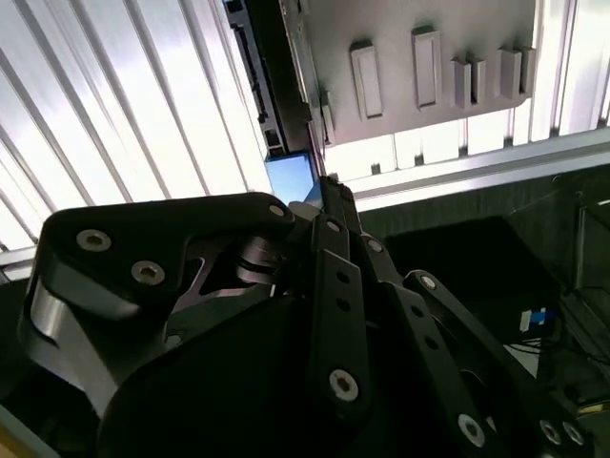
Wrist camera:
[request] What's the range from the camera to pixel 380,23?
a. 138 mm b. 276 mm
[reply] b
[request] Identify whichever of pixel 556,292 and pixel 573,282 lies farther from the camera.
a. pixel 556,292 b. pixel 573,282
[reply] b
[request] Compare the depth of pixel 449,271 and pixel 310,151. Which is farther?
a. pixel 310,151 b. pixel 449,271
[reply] b
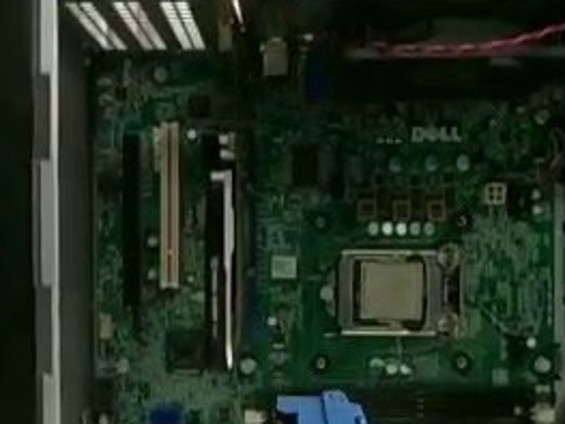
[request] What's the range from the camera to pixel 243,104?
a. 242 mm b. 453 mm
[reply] b
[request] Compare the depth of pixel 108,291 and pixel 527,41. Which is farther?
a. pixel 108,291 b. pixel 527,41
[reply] a
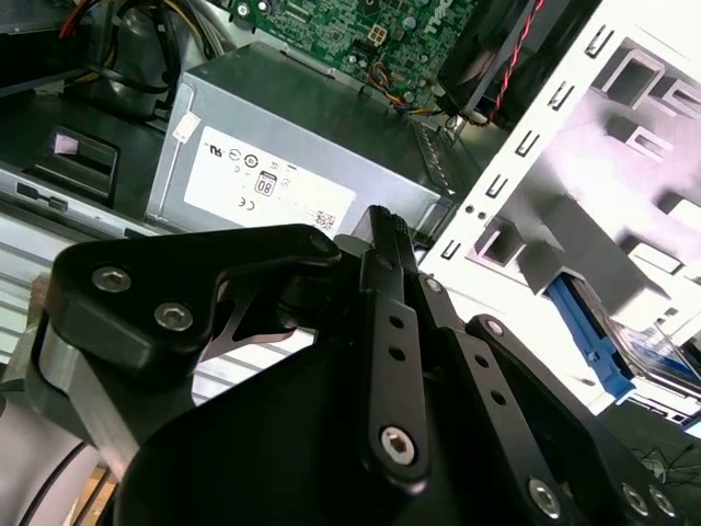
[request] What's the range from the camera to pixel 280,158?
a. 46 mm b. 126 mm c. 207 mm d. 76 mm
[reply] c
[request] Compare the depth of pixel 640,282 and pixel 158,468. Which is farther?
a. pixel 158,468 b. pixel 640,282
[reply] b
